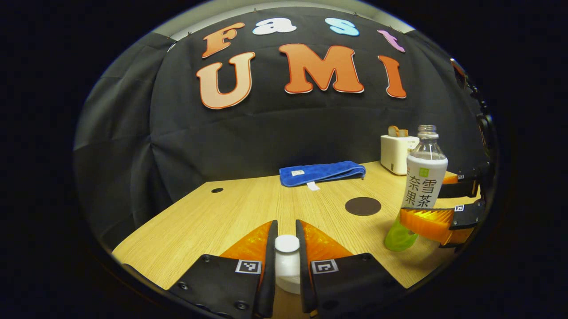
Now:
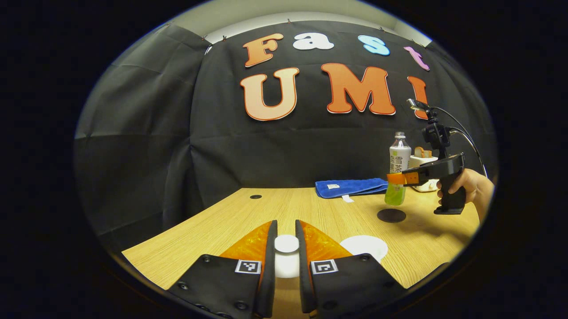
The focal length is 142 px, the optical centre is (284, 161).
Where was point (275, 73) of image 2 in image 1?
[230, 60]
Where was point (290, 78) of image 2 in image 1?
[245, 63]
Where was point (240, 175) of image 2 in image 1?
[202, 168]
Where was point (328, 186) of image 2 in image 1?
[292, 173]
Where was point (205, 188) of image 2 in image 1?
[171, 186]
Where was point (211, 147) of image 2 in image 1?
[171, 143]
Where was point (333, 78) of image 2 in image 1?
[291, 58]
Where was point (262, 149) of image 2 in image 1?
[220, 140]
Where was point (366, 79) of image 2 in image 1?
[329, 58]
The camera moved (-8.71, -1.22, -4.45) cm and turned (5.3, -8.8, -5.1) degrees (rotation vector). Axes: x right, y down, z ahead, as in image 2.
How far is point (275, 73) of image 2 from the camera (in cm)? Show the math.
Match in image 1: (230, 60)
Lens distortion: too large to triangulate
Depth by eye ≈ 61.9 cm
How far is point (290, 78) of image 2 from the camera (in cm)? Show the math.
Match in image 1: (245, 63)
Lens distortion: too large to triangulate
Depth by eye ≈ 61.2 cm
